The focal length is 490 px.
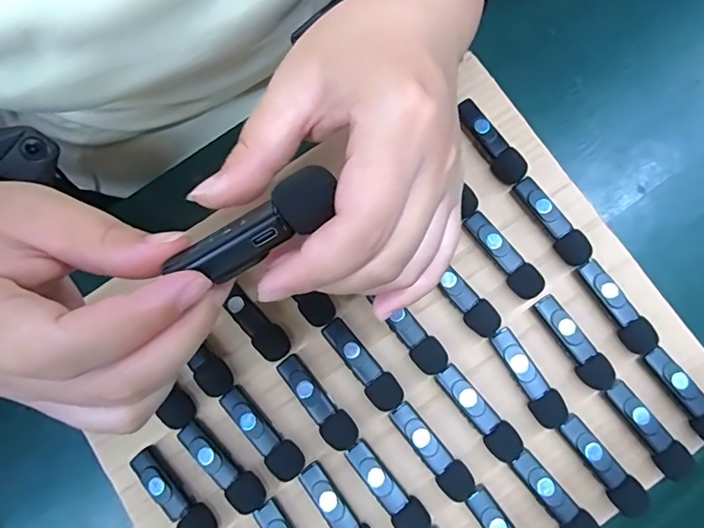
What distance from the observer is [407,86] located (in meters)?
0.156

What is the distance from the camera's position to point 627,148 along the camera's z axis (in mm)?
323

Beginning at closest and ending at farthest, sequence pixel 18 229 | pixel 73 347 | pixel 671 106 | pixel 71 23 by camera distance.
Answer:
pixel 73 347 < pixel 18 229 < pixel 71 23 < pixel 671 106

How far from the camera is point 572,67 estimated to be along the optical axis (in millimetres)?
338

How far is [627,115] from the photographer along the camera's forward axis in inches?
12.90

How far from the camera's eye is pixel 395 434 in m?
0.309

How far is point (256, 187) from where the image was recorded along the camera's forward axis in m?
0.183

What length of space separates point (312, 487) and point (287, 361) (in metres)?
0.075

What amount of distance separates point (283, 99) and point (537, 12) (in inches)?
10.28

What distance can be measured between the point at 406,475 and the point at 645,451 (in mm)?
147

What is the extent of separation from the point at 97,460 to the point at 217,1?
0.276 m

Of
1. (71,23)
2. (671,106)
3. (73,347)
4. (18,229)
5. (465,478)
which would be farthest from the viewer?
(671,106)

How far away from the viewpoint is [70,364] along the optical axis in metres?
0.149

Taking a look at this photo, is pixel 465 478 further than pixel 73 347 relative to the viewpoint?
Yes

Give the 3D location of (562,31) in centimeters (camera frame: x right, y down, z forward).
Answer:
(15.2, -16.7, 34.4)

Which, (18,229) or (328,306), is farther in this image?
(328,306)

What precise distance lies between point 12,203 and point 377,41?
5.31 inches

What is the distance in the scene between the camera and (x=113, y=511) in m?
0.316

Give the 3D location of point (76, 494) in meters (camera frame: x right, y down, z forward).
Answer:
(-0.168, 0.142, 0.321)

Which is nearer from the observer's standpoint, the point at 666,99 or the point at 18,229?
the point at 18,229

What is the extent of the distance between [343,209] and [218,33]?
0.159 meters

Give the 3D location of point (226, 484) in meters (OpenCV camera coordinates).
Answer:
(-0.072, 0.128, 0.295)

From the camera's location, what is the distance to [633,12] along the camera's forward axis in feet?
1.143
